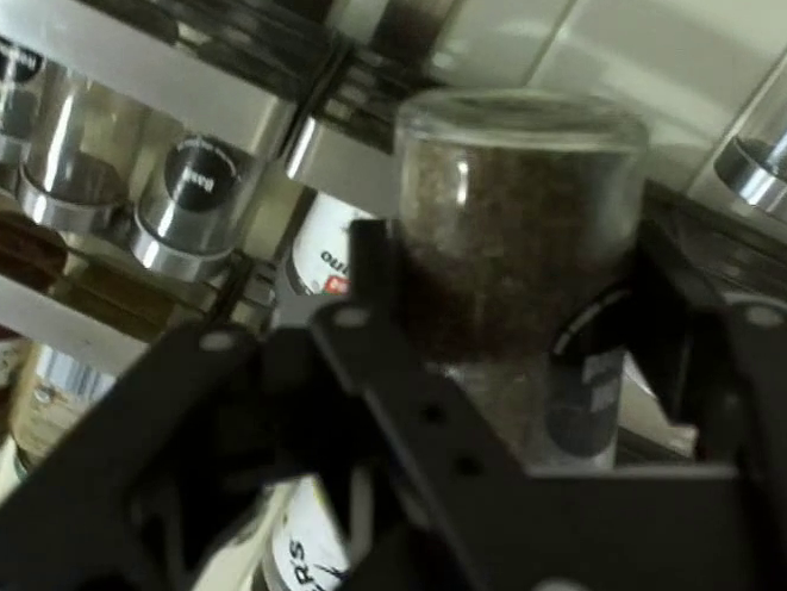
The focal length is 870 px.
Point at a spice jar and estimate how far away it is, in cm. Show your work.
Position in the image: (519, 157)
Opposite edges: (403, 278), (620, 278)
Size in pixels = 620 - 403 = 217 px
Real size: about 3.5 cm
Depth = focal length * real size / size in pixels = 870 * 3.5 / 217 = 14.0 cm
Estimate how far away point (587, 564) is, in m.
0.07
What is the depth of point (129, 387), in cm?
10.6
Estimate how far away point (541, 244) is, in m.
0.13
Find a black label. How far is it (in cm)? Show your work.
Position in the image: (203, 167)
Opposite edges: (166, 157), (232, 190)
Size in pixels = sqrt((232 - 166)^2 + (190 - 157)^2) = 74 px
Real size: about 2.8 cm
Depth = focal length * real size / size in pixels = 870 * 2.8 / 74 = 32.9 cm
